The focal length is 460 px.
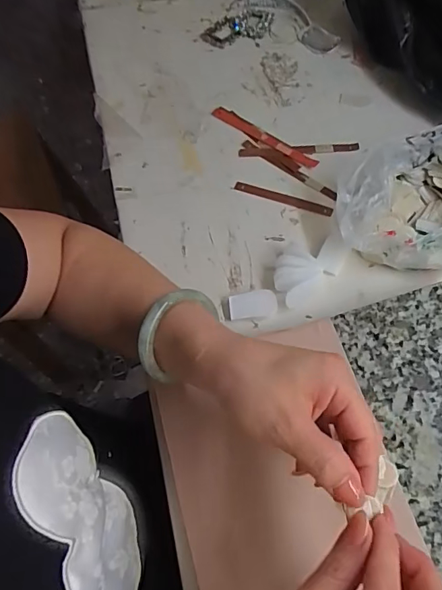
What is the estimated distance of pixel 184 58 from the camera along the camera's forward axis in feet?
2.051

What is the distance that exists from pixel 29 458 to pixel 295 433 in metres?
0.136

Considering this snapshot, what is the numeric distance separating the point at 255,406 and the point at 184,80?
47.8 cm

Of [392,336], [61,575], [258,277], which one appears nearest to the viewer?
[61,575]

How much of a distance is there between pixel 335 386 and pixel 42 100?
5.696 ft

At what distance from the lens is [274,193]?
0.496 m

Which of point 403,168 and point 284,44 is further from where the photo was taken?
point 284,44

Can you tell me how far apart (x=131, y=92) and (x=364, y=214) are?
0.353 metres

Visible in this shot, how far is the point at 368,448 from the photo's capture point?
0.812 feet

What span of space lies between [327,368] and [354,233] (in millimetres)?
197

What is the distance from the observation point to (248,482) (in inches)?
13.32

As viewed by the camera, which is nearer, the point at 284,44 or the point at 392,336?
the point at 392,336

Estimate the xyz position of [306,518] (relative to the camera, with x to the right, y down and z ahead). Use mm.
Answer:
(64, 159, 319)

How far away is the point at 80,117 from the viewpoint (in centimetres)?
158.8

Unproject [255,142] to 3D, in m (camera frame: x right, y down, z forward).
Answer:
(0.045, -0.171, 0.527)

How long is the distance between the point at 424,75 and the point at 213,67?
26.1cm

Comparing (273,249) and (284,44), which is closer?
(273,249)

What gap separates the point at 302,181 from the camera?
49.9 cm

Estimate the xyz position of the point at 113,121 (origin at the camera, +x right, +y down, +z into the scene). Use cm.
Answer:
(-11.9, -20.7, 58.7)

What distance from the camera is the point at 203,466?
351 millimetres

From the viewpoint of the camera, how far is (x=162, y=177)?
1.724 feet

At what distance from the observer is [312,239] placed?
458mm

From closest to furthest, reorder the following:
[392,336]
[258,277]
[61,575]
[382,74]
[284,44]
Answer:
[61,575] → [392,336] → [258,277] → [382,74] → [284,44]
